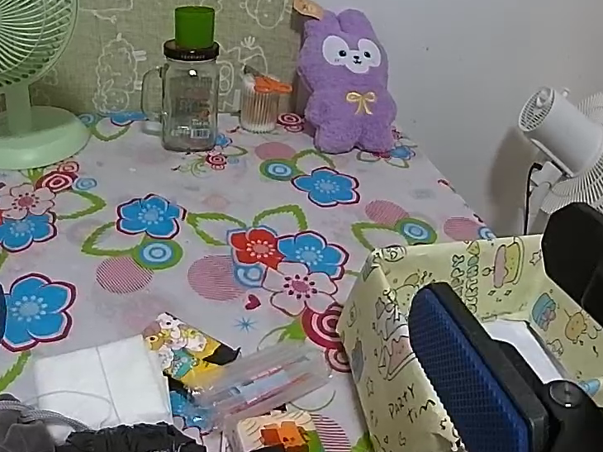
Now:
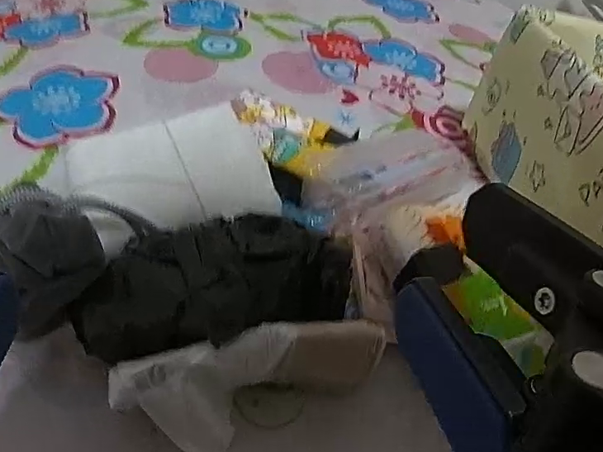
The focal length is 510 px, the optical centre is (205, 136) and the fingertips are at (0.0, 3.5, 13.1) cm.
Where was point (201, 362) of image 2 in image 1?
out of view
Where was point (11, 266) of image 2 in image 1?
out of view
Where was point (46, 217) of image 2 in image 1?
[18, 425]
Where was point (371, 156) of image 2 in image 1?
[243, 373]
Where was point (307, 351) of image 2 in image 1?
out of view
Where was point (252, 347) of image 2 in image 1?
out of view
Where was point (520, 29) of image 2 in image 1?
[368, 269]
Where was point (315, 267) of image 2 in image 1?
out of view
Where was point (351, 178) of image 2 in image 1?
[224, 392]
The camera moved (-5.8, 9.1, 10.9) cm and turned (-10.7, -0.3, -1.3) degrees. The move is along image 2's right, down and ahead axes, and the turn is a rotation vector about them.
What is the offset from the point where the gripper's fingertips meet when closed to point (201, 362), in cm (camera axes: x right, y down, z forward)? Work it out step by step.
Match in image 1: out of view, so can't triangulate
Depth by eye ≈ 14.9 cm
Right of the camera ≈ -0.1 cm
Down from the camera ≈ 7.1 cm
Offset = (right, down, depth) − fingertips = (-0.1, 7.1, 14.9) − (0.0, 3.5, 13.1) = (-0.1, 3.6, 1.8) cm
Between the fingers? no
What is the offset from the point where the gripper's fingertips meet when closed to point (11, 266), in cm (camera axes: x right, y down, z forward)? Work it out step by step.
Match in image 1: out of view, so can't triangulate
Depth by eye ≈ 16.5 cm
Right of the camera ≈ -6.8 cm
Down from the camera ≈ 4.6 cm
Offset = (right, down, depth) − fingertips = (-6.8, 4.6, 16.5) − (0.0, 3.5, 13.1) = (-6.8, 1.1, 3.4) cm
Between the fingers? no
